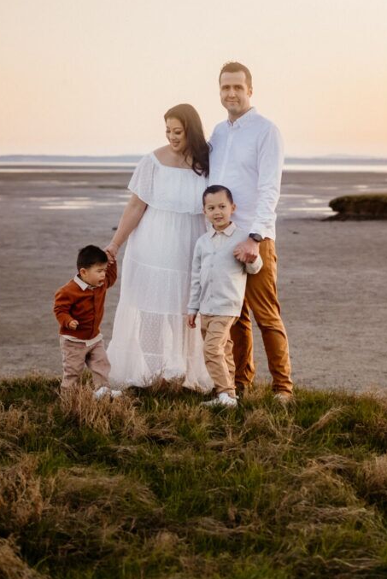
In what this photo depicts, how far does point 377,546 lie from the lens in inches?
145

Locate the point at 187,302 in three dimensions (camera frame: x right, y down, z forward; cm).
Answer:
(-4, 9, 622)

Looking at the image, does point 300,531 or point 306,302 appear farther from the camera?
point 306,302

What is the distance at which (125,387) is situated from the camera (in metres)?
6.23

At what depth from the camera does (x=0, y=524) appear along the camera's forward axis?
3774 millimetres

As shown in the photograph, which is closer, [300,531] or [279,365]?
[300,531]

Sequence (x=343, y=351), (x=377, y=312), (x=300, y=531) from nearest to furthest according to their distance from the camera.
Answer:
(x=300, y=531) → (x=343, y=351) → (x=377, y=312)

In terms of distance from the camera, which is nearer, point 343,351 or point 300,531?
point 300,531

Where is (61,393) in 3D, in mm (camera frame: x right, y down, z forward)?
(-870, 686, 5766)

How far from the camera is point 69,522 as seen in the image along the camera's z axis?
3803 mm

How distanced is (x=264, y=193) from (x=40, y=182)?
202 feet

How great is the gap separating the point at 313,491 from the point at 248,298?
2028mm

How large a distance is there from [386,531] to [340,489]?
1.28ft

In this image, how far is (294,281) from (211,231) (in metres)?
7.19

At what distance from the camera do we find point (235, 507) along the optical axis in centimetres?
402

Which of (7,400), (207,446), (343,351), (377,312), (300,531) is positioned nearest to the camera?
(300,531)

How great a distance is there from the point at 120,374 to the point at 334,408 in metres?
1.66

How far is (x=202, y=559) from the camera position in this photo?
3518 millimetres

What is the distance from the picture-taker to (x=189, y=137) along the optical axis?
19.5 ft

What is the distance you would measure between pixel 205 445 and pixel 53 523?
128 cm

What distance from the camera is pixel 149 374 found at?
6.14 meters

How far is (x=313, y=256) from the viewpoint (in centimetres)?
1604

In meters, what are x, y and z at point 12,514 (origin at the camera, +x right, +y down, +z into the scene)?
(-0.79, 0.98, 3.83)
